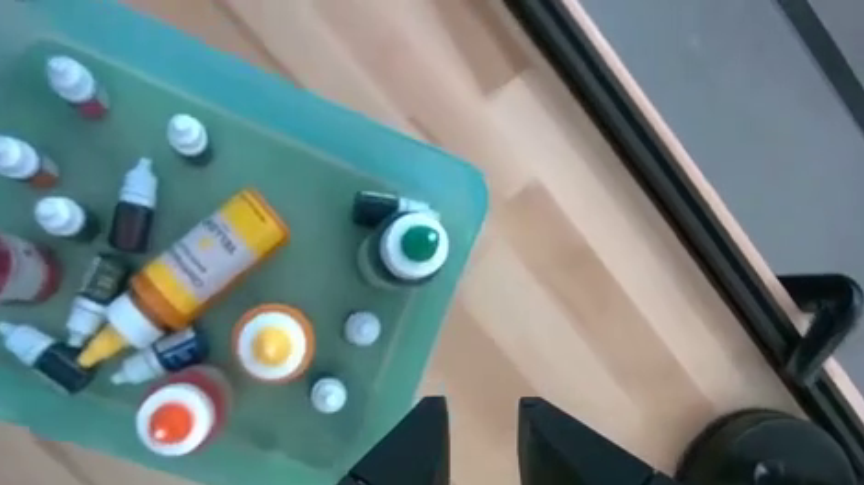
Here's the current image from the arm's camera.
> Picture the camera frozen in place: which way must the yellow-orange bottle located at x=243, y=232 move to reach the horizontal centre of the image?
Right.
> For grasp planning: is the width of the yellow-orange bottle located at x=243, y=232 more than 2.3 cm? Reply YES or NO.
YES.
